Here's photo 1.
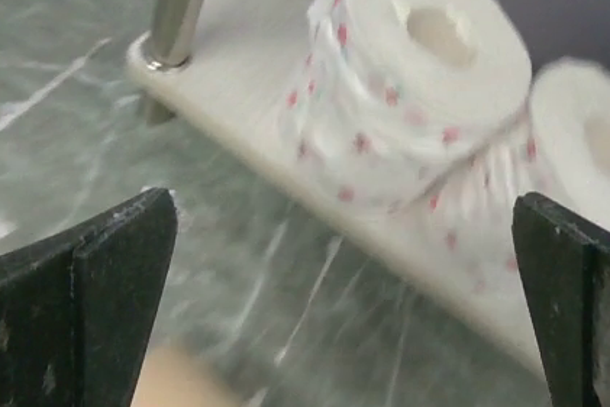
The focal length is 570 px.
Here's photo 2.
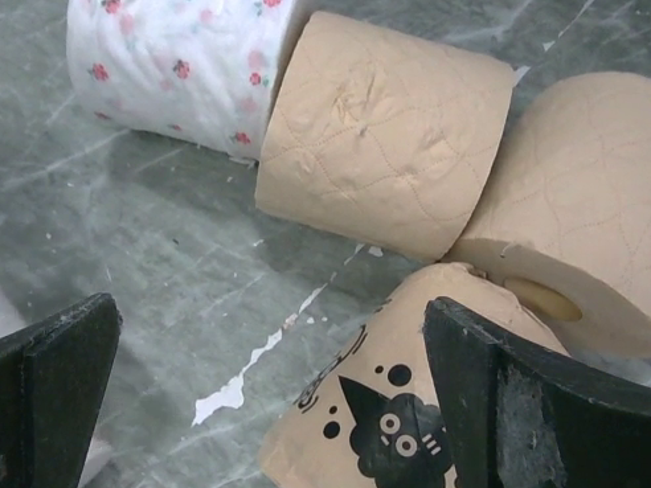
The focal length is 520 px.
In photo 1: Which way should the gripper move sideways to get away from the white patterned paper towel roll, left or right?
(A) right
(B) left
B
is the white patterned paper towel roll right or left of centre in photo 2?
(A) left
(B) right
A
